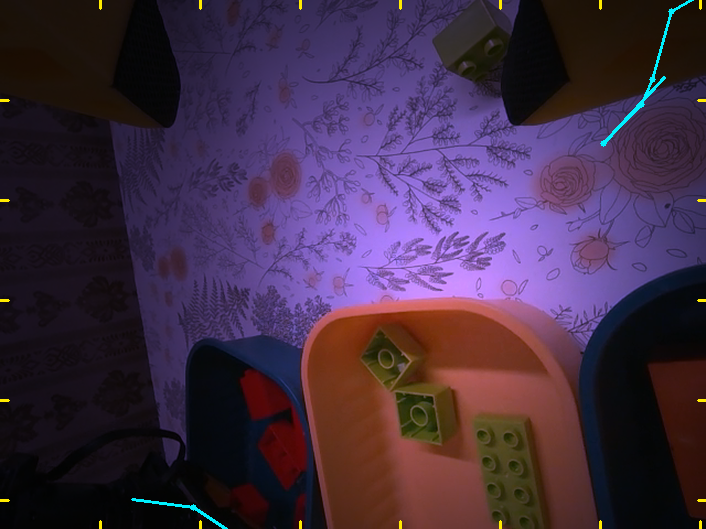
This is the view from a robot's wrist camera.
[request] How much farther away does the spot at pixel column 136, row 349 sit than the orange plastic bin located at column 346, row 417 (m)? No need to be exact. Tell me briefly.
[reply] The spot at pixel column 136, row 349 is 0.36 metres farther back.
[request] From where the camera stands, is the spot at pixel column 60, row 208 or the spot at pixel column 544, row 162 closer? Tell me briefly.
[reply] The spot at pixel column 544, row 162 is closer to the camera.
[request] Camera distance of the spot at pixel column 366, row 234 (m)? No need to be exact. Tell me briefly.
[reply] Maybe 0.31 metres.
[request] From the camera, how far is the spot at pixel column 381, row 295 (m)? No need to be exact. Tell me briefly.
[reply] About 0.31 metres from the camera.
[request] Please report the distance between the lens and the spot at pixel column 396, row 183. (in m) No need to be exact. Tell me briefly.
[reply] Somewhere near 0.29 metres.
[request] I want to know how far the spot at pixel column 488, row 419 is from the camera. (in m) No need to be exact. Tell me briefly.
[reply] 0.25 metres.
